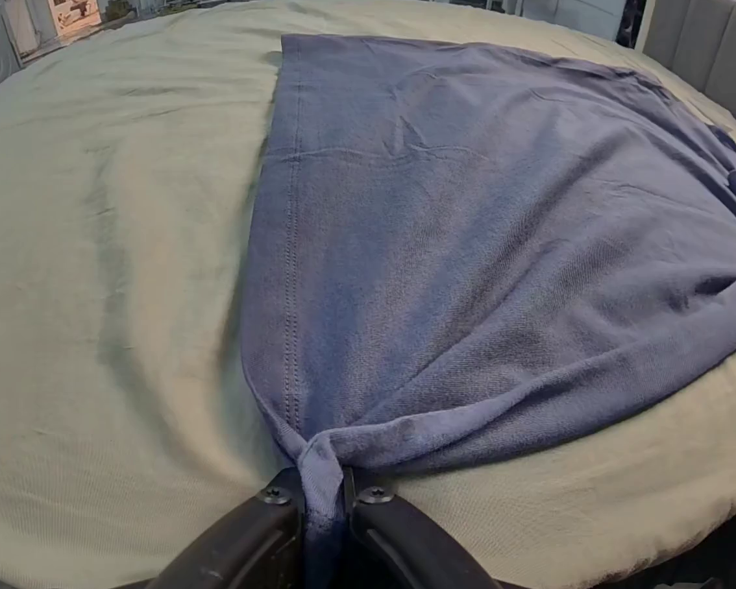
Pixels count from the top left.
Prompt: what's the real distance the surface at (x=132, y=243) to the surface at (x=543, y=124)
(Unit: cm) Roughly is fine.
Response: 31

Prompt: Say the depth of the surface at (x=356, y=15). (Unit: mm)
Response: 529

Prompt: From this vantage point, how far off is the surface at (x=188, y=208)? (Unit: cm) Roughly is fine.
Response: 17

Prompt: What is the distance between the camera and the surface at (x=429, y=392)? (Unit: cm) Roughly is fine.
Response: 11

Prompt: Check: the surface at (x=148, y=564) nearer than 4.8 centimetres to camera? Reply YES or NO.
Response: NO

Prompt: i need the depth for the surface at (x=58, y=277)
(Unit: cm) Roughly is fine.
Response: 14

